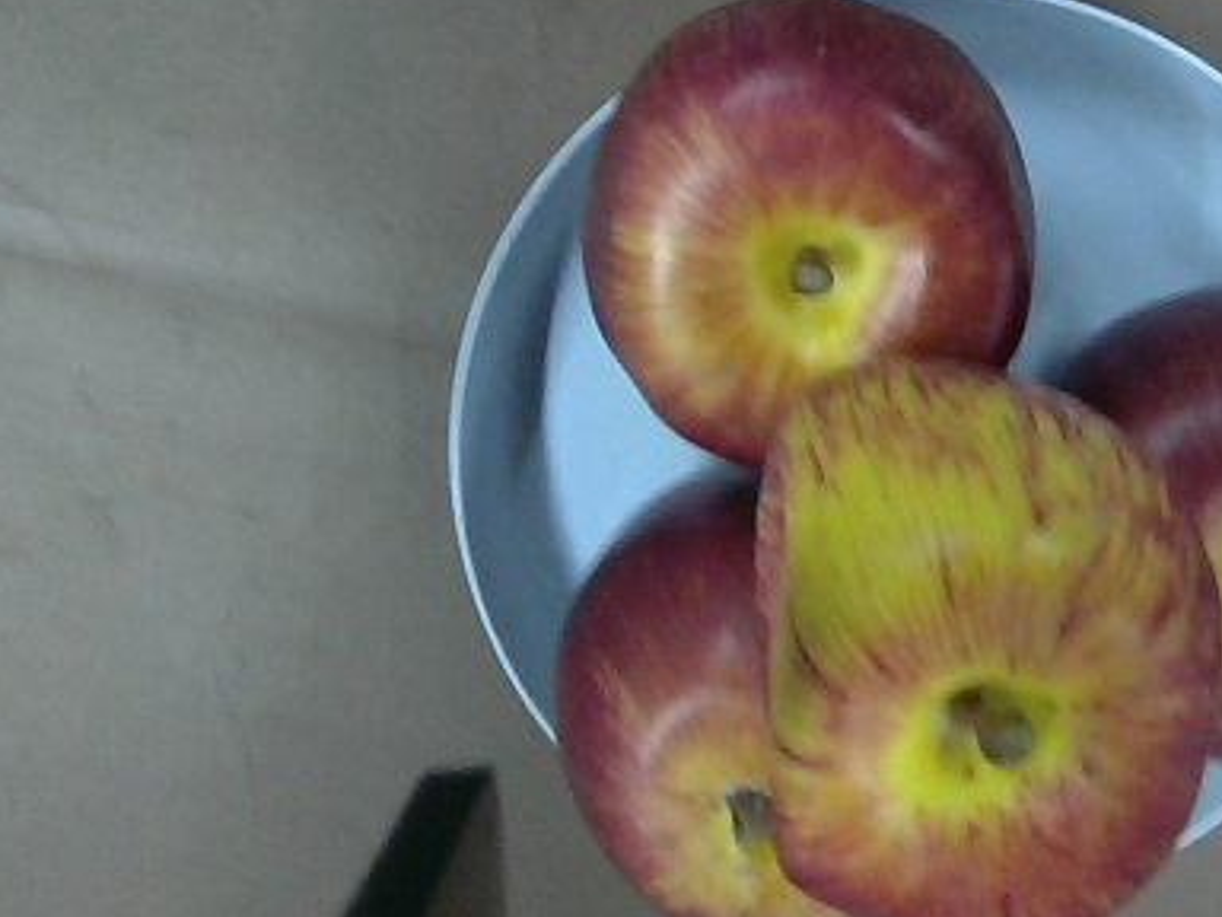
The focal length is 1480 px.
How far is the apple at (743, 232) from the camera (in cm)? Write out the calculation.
Physical span: about 7.0 cm
Edge pixels: (592, 294), (1008, 124)
Apparent span = sqrt((1008 - 592)^2 + (294 - 124)^2) = 449 px
Depth = focal length * physical span / apparent span = 1480 * 7.0 / 449 = 23.1 cm
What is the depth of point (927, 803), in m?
0.18
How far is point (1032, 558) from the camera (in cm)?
17.4
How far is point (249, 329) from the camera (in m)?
0.30
